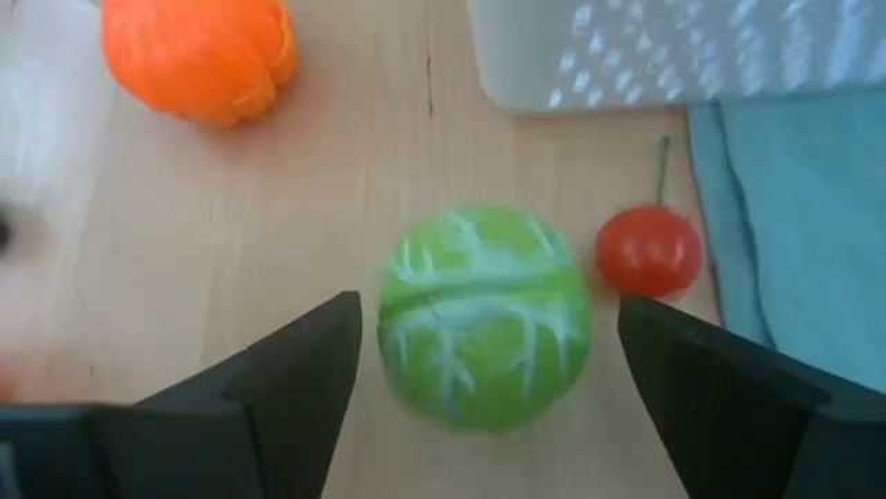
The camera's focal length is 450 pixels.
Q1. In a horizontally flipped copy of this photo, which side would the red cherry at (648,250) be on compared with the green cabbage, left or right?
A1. left

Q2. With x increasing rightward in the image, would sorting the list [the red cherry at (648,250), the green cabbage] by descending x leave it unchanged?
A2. yes

